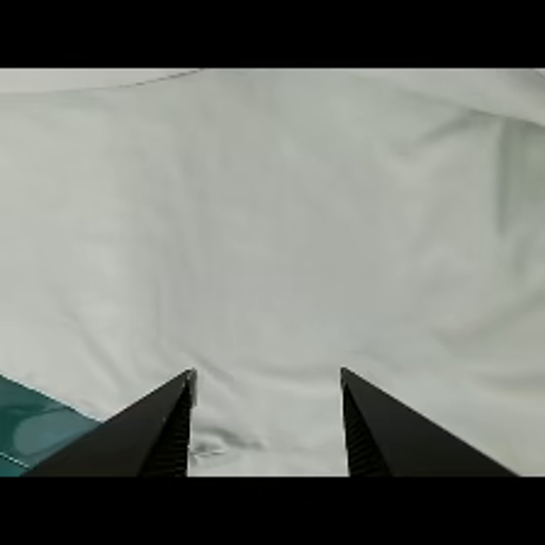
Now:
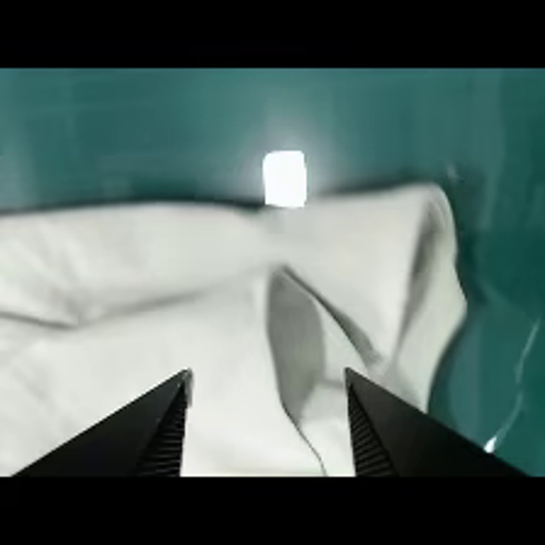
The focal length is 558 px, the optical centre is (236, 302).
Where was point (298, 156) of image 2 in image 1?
out of view
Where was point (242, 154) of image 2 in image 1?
out of view
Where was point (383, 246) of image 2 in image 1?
out of view
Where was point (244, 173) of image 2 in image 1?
out of view
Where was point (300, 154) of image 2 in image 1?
out of view
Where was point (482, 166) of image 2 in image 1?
out of view
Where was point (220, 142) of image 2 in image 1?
out of view
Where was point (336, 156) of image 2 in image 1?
out of view
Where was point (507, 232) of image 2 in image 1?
out of view
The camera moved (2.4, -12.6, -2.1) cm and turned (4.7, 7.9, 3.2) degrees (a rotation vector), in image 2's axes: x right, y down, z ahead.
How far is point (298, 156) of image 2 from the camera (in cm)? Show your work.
In image 1: out of view, so can't triangulate
Depth by eye ≈ 28.5 cm
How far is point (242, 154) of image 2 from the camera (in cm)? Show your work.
In image 1: out of view, so can't triangulate
Depth by eye ≈ 29.8 cm
